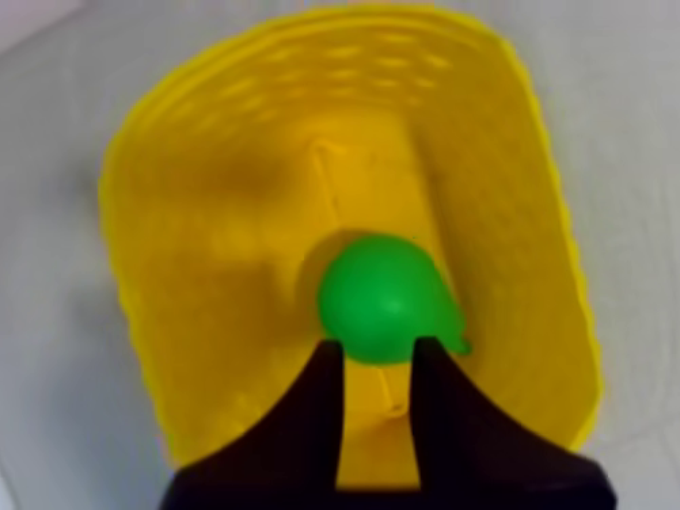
The actual distance between pixel x=175, y=387 and the basket @ x=185, y=204 is close to 9 cm.
The pear @ x=382, y=299 has a depth from the camera of 26 cm.
In this image, the depth of the basket @ x=185, y=204 is roughly 26 cm.
Looking through the camera, pixel x=75, y=38 is about 32 cm away.
